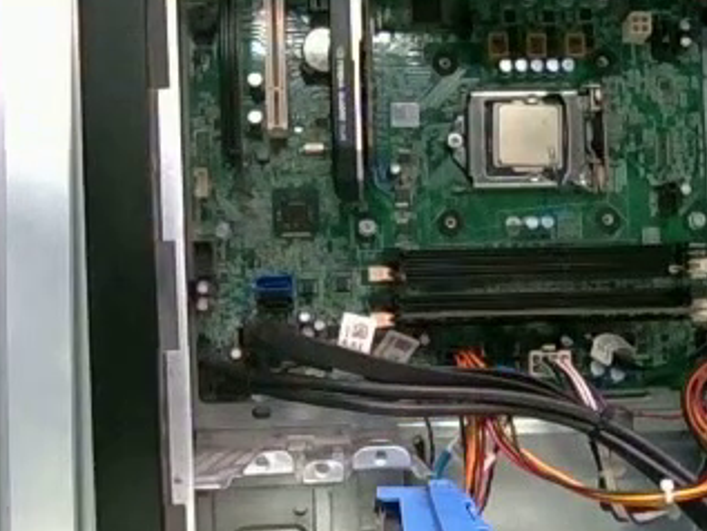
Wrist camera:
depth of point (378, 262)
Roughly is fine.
0.41 m
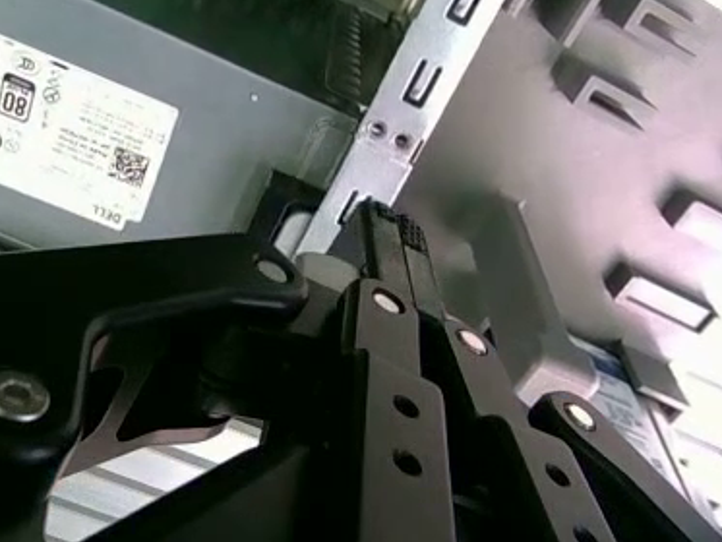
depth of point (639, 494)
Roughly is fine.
0.11 m
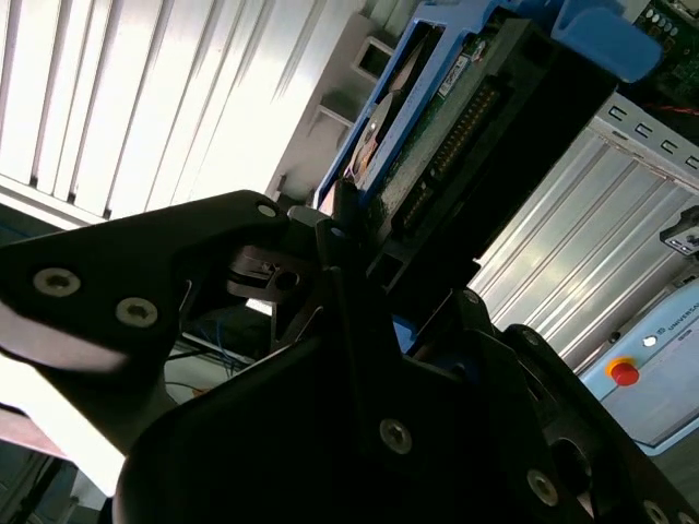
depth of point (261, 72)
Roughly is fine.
0.41 m
